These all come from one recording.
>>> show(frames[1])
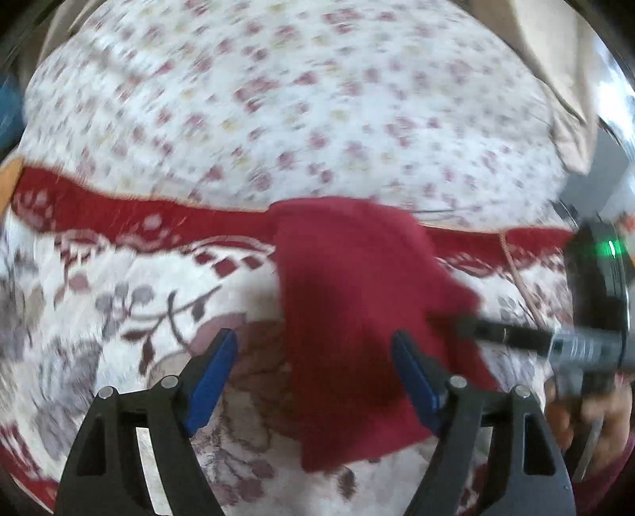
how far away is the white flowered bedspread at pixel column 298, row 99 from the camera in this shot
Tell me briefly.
Roughly 12 inches from the viewpoint.
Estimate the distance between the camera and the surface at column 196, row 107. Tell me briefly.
12 inches or so.
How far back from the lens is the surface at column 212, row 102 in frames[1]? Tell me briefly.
It's roughly 12 inches from the lens.
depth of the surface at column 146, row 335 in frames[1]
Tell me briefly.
7 inches.
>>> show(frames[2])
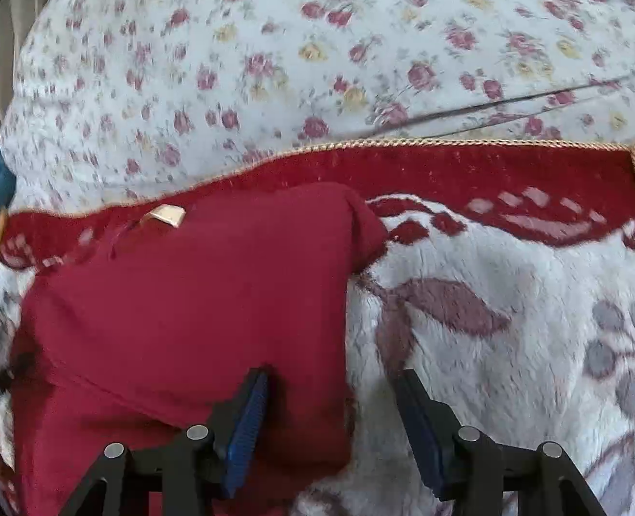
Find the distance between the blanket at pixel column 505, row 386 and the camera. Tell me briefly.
Depth: 4 inches.
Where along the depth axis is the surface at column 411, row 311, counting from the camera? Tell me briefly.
About 6 inches from the camera.
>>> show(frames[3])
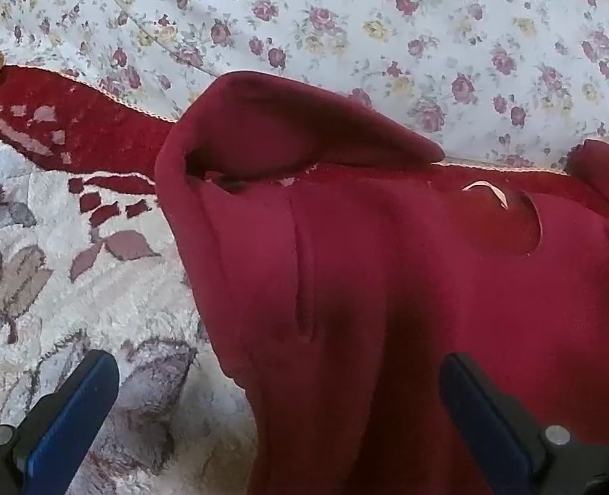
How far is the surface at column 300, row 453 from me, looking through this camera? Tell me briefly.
About 5 inches.
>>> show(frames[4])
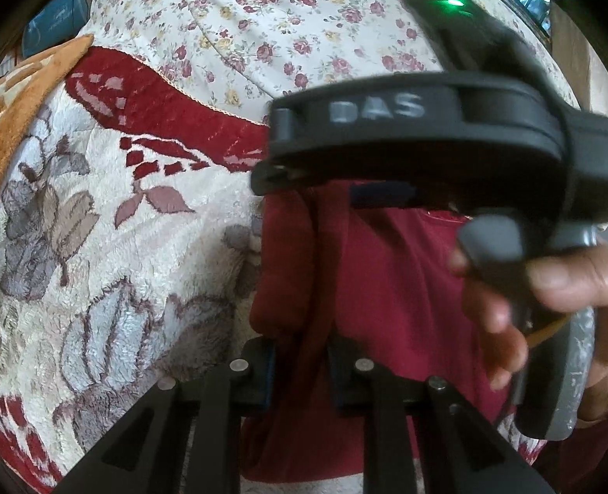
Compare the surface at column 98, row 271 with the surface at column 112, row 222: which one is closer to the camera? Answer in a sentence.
It looks like the surface at column 98, row 271 is nearer.
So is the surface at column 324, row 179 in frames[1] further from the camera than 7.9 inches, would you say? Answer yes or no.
yes
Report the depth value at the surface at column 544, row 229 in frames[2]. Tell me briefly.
Maybe 6 inches.
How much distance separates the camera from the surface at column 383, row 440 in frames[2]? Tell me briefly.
Estimated at 4 inches.
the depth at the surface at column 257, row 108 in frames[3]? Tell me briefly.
Somewhere near 9 inches.
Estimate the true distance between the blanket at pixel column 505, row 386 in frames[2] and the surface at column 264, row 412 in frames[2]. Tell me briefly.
The distance is about 4 inches.
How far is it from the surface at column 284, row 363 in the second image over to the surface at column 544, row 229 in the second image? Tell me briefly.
Around 7 inches.
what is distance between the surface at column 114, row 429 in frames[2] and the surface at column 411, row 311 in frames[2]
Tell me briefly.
Close to 7 inches.
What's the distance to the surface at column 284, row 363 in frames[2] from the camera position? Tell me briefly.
5 inches from the camera.
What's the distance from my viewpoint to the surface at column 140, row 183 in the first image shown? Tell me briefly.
Looks like 13 inches.
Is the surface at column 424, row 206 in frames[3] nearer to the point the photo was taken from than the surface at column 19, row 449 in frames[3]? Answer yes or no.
no
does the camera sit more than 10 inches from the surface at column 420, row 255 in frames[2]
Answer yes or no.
no
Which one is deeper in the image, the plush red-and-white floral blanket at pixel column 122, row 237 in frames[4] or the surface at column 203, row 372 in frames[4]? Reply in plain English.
Farther: the plush red-and-white floral blanket at pixel column 122, row 237 in frames[4]
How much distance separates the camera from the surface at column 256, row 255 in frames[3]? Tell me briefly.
7 inches.
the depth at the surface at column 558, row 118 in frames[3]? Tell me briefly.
13 inches or so.
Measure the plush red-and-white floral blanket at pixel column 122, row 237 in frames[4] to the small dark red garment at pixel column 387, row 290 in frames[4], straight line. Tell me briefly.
Straight line: 8 inches.
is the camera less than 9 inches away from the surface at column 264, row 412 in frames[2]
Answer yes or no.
yes
